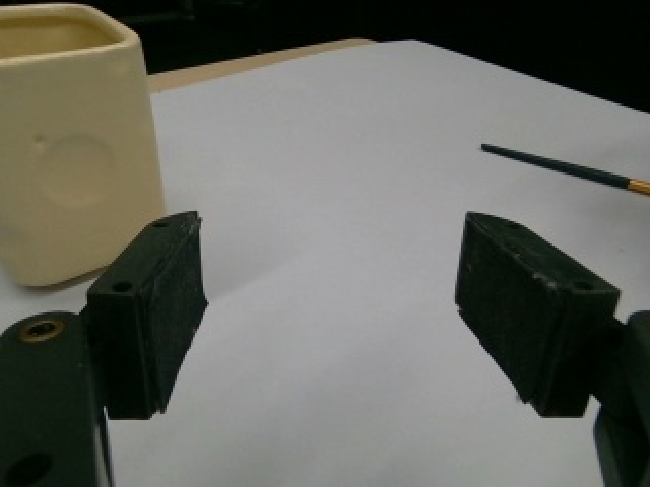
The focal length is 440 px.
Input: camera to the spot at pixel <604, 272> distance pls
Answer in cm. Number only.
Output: 26.2
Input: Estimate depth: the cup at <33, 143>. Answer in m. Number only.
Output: 0.161
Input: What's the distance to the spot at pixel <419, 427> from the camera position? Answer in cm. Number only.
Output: 17.4
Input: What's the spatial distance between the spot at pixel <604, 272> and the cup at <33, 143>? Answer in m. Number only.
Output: 0.296
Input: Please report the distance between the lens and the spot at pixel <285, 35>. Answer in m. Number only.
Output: 1.478
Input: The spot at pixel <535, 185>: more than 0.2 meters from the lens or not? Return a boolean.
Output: true
